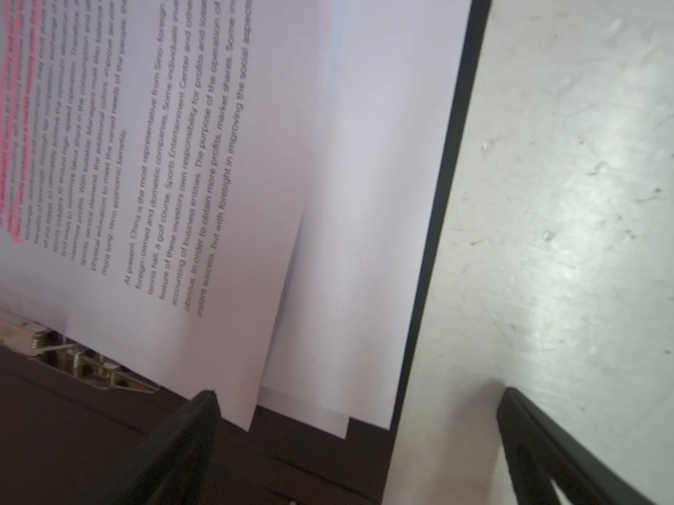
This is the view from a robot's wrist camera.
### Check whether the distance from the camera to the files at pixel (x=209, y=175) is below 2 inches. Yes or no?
no

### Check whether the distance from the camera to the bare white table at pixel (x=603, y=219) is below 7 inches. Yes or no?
yes

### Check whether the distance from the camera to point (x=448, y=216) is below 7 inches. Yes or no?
yes

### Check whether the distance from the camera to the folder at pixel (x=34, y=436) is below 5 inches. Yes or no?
no

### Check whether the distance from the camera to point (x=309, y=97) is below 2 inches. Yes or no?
no

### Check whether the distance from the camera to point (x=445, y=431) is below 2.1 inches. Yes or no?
no

